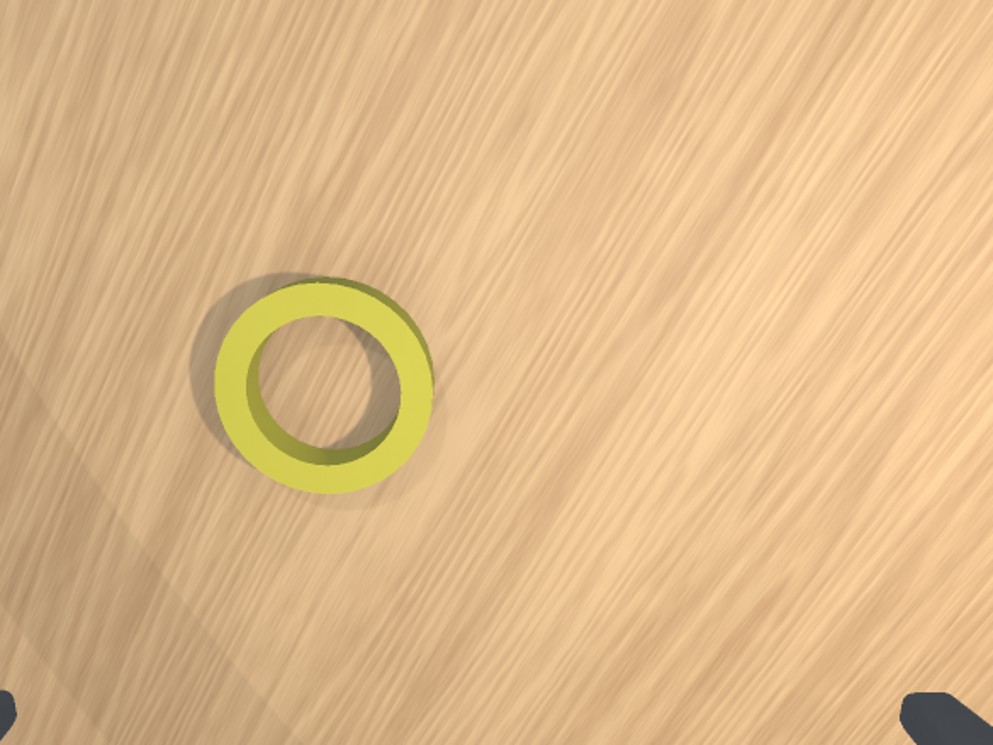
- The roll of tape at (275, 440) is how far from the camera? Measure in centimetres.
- About 38.2 centimeters.
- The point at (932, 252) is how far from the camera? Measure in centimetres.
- About 36.9 centimeters.
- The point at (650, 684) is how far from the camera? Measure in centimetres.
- About 44.2 centimeters.
